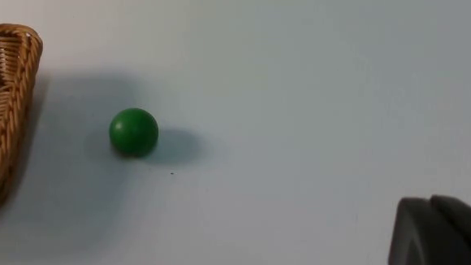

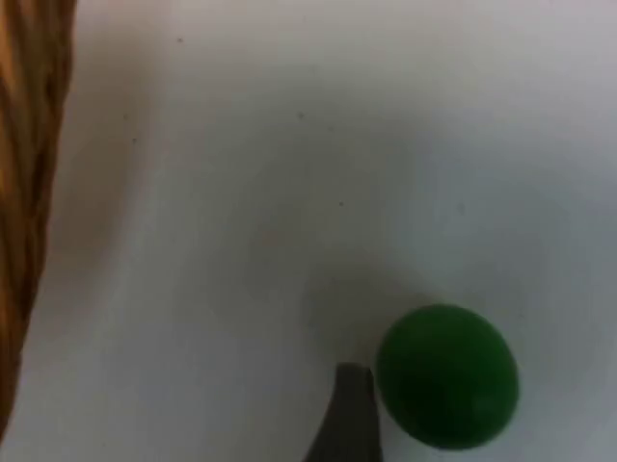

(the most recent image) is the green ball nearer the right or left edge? right
